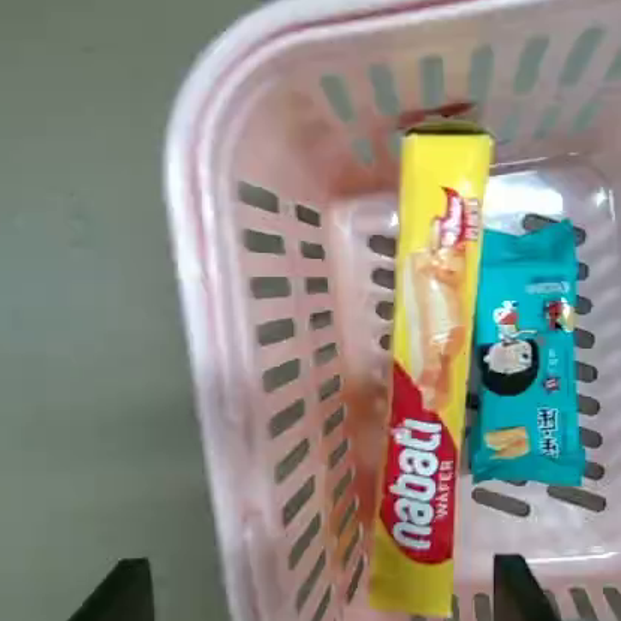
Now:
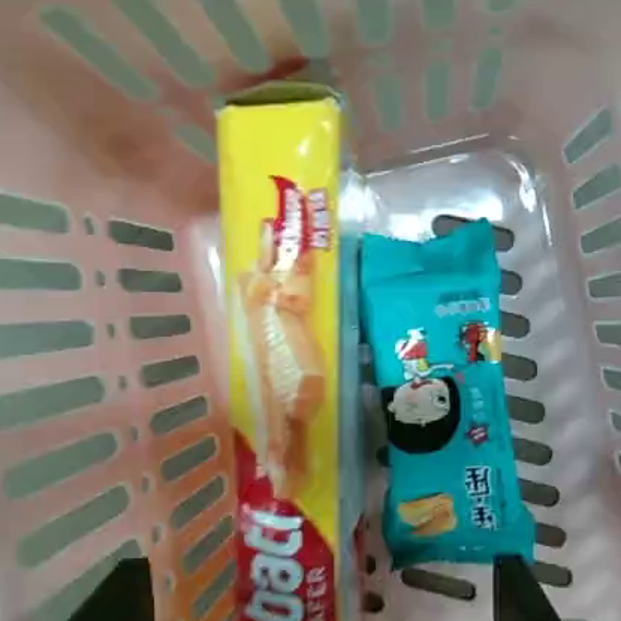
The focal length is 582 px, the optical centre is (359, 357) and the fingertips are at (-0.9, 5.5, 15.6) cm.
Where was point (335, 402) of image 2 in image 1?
[469, 347]
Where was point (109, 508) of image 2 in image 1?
[298, 411]
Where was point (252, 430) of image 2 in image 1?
[410, 361]
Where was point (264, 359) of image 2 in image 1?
[424, 314]
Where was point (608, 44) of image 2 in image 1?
out of view
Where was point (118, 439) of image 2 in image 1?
[301, 363]
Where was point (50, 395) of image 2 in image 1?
[275, 328]
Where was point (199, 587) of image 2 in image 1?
[334, 481]
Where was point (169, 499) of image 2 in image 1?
[322, 412]
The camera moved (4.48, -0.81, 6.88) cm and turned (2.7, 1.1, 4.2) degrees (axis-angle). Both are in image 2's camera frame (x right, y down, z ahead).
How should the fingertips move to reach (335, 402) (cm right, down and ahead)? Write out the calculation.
Same point in image 1: (469, 347)
Lens distortion: small
With the camera's turn undone = (469, 347) rotated by (-2.7, -1.1, -4.2) degrees = (457, 367)
Parallax in x = 457 - 335 = 122 px
Pixels from centre = 457 - 359 = 98 px
Depth = (focal length * move right - pixels from centre * move ahead) / parallax = (582 * 4.48 - 98 * 6.88) / 122 = (2607.36 - 674.24) / 122 = 1933.12 / 122 = 15.8 cm
Right of the camera = (x - centre x) * depth / focal length = (335 - 359) * 15.8 / 582 = -0.7 cm
Down from the camera = (y - centre y) * depth / focal length = (402 - 357) * 15.8 / 582 = 1.2 cm
From the fingertips = (right, down, depth) - fingertips = (-0.7, 1.2, 15.8) - (-0.9, 5.5, 15.6) = (0.2, -4.3, 0.2) cm
If I closed now, would that point be between the fingertips? no
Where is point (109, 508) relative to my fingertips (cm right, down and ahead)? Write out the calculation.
Same point in image 1: (298, 411)
Lens distortion: small
With the camera's turn undone = (298, 411) rotated by (-2.7, -1.1, -4.2) degrees = (291, 444)
Parallax in x = 291 - 109 = 182 px
Pixels from centre = 291 - 359 = -68 px
Depth = (focal length * move right - pixels from centre * move ahead) / parallax = (582 * 4.48 - (-68) * 6.88) / 182 = (2607.36 - (-467.84)) / 182 = 3075.2 / 182 = 16.9 cm
Right of the camera = (x - centre x) * depth / focal length = (109 - 359) * 16.9 / 582 = -7.3 cm
Down from the camera = (y - centre y) * depth / focal length = (508 - 357) * 16.9 / 582 = 4.4 cm
From the fingertips = (right, down, depth) - fingertips = (-7.3, 4.4, 16.9) - (-0.9, 5.5, 15.6) = (-6.4, -1.1, 1.3) cm
If I closed now, would that point be between the fingertips? no
